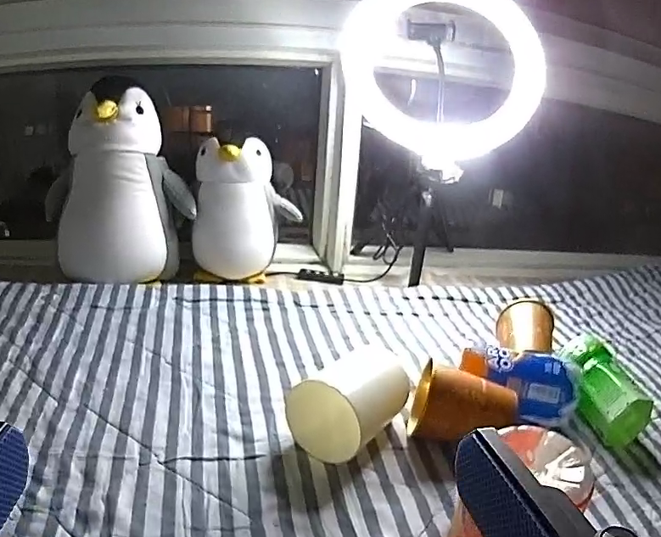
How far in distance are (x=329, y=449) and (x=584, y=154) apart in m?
0.798

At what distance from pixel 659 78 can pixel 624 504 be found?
81.5 cm

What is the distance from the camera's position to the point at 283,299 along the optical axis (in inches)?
27.25

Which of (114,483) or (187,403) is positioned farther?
(187,403)

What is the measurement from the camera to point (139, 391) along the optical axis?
0.475m

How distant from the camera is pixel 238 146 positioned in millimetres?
693

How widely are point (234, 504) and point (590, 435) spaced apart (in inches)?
13.97

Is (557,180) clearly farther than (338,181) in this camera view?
Yes

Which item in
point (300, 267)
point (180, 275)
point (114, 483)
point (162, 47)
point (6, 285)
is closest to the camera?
point (114, 483)

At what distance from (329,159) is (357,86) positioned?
0.510ft

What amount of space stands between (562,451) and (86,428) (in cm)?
38.0

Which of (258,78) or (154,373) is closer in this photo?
(154,373)

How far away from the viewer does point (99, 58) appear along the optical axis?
66.9 cm

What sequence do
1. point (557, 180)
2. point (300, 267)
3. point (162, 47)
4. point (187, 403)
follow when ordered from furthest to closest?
point (557, 180), point (300, 267), point (162, 47), point (187, 403)

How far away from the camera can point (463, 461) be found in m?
0.115

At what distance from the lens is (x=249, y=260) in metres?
0.743

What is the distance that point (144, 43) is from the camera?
66.0 cm

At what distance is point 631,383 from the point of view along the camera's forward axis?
457 millimetres

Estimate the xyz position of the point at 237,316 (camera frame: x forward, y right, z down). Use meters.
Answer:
(0.636, -0.114, 0.059)

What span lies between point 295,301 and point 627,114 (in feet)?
2.442

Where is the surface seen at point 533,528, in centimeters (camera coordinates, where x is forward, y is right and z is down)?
(8.3, 3.9, 4.7)

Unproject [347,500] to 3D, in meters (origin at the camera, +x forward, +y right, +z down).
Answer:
(0.376, 0.018, 0.177)

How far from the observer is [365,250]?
873 millimetres
